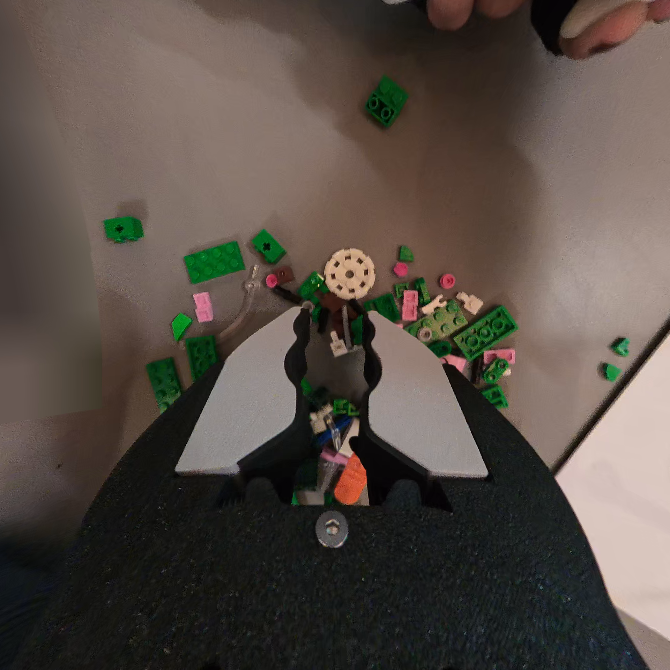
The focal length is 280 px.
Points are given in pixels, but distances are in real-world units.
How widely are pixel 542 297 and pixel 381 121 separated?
12.8cm

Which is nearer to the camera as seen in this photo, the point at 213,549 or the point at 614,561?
the point at 213,549

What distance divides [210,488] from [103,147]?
0.662 ft

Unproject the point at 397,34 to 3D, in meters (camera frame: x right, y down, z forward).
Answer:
(0.033, -0.156, 0.146)

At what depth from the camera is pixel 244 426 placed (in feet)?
0.236

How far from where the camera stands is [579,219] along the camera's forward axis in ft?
0.493

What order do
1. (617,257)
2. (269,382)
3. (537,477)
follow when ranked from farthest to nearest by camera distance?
1. (617,257)
2. (269,382)
3. (537,477)

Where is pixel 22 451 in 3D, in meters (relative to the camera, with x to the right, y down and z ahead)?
(-0.203, 0.076, 0.182)

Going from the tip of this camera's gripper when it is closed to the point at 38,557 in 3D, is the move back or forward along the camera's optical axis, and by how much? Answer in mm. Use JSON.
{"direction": "forward", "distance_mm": 46}

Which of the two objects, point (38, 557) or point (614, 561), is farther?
point (38, 557)

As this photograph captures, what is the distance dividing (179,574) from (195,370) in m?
0.132

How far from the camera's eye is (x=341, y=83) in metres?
0.150

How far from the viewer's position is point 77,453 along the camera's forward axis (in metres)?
0.180

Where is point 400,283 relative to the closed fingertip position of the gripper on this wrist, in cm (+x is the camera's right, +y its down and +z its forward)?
(3.6, -1.8, 1.3)

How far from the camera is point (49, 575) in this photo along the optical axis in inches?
7.50

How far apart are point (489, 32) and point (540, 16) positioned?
48 mm

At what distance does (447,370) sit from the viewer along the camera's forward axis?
0.091 m

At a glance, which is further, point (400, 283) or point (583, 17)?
point (400, 283)

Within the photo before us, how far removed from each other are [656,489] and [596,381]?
0.228 ft

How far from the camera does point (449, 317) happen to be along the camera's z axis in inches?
6.14

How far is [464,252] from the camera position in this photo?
15.5 centimetres

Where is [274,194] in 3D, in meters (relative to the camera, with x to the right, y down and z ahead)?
(-0.034, -0.079, 0.158)

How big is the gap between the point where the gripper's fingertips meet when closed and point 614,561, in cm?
21.7

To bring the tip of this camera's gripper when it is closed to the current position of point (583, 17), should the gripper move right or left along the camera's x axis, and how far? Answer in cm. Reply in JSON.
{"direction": "right", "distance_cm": 8.1}

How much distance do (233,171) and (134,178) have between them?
5.8 centimetres

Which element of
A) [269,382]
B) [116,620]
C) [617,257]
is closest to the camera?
[116,620]

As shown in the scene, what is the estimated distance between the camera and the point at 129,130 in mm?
158
